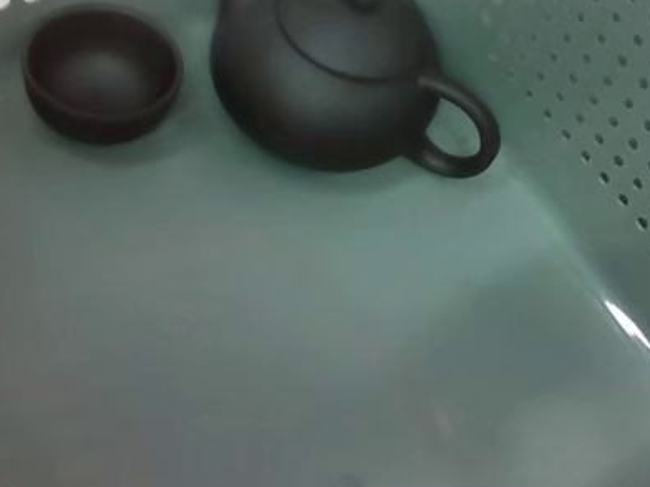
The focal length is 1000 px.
The small dark cup at (101,68) measures 48 mm across.
The small dark cup at (101,68) sits 324 mm from the camera.
